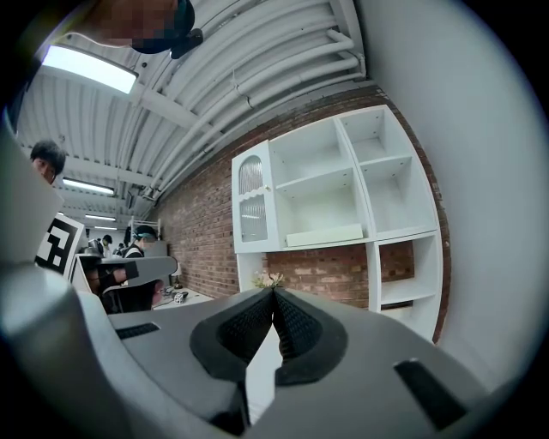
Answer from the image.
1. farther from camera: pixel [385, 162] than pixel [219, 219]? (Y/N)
N.
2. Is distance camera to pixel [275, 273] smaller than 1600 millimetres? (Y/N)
Y.
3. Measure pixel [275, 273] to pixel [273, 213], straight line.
Around 529 millimetres, point to point.
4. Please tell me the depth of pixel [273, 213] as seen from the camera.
That's 637 millimetres.
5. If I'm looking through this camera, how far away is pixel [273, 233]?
Approximately 626 millimetres.
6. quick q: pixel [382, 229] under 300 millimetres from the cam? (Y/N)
N.
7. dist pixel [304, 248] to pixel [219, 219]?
Straight line: 1076 millimetres.
